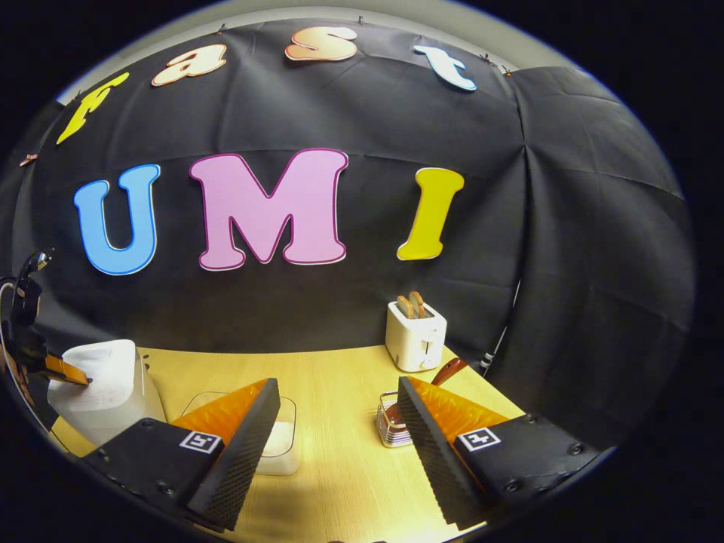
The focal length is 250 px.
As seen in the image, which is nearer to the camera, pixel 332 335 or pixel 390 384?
pixel 390 384

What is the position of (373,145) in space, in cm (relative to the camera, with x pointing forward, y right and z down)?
(52.0, 3.8, -34.8)

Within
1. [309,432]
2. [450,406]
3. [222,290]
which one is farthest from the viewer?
[222,290]

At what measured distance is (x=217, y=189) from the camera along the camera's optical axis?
432 millimetres

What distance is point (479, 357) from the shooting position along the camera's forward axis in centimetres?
80.5

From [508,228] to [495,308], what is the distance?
0.310 meters

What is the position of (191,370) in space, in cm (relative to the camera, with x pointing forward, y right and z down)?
(52.0, -48.8, 33.2)

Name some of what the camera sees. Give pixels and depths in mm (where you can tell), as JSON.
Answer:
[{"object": "wooden spoon", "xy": [450, 371], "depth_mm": 349}, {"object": "white toaster", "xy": [416, 335], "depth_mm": 579}, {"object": "wire chopstick holder", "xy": [388, 426]}, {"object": "wooden table", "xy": [337, 362], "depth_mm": 664}, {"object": "cooker", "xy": [99, 392]}]

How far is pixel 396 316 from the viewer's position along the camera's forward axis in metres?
0.662

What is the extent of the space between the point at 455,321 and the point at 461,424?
76.1cm

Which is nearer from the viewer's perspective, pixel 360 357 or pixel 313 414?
pixel 313 414

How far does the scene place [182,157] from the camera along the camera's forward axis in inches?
14.89

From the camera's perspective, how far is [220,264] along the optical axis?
19.68 inches

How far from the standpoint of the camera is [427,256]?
69.9cm

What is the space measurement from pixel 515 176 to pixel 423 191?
39.8 cm

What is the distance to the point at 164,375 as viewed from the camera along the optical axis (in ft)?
1.504

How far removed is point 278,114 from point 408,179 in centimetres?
37.1

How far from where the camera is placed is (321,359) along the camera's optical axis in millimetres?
676
